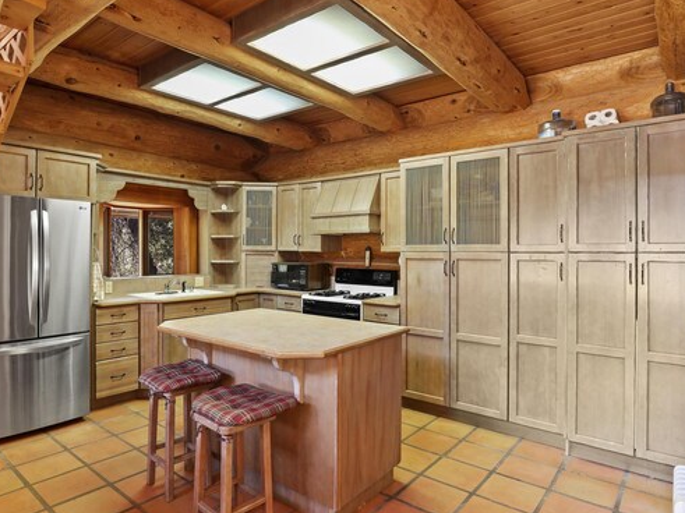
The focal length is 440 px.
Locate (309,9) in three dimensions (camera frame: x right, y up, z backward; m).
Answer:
(-0.19, 1.37, -2.44)

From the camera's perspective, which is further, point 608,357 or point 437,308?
point 437,308

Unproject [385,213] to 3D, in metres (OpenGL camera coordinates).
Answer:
(0.43, 0.42, -4.43)

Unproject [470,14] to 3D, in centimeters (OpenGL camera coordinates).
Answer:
(83, 157, -291)

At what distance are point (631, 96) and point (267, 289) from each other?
383cm

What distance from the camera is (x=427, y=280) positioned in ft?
12.7

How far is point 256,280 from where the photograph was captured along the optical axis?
5.38 m

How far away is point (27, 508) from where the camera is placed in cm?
233

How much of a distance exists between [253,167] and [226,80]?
2.54m

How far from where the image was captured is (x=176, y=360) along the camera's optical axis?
14.1 feet

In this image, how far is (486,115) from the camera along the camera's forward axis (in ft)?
13.6

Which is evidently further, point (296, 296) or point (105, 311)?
point (296, 296)

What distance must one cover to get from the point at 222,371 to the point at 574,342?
2.38m

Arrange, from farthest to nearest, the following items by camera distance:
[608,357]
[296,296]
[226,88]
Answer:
[296,296]
[226,88]
[608,357]

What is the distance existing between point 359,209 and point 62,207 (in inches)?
104

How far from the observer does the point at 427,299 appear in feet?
12.6

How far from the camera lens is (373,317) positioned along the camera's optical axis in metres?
4.14

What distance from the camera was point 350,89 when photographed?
3666 mm

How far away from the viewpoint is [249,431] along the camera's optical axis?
2577mm

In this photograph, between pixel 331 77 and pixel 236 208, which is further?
pixel 236 208

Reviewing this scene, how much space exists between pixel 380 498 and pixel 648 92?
3.42m

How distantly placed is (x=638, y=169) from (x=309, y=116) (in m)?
3.25

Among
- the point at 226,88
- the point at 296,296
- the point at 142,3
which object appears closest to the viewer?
the point at 142,3
